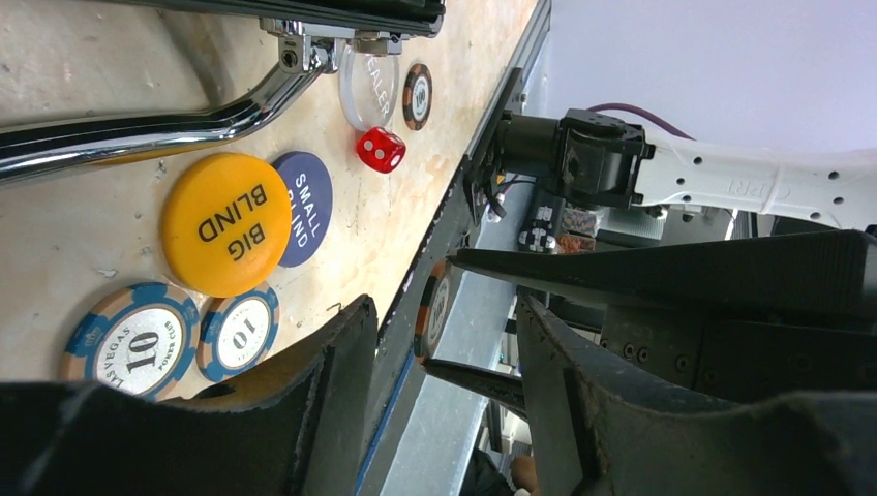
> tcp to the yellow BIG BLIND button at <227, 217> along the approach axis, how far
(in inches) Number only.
0.7
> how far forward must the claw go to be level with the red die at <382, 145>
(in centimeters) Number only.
9.8
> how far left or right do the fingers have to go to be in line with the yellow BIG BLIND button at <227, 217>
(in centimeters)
left by 7.1
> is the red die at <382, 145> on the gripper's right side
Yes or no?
No.
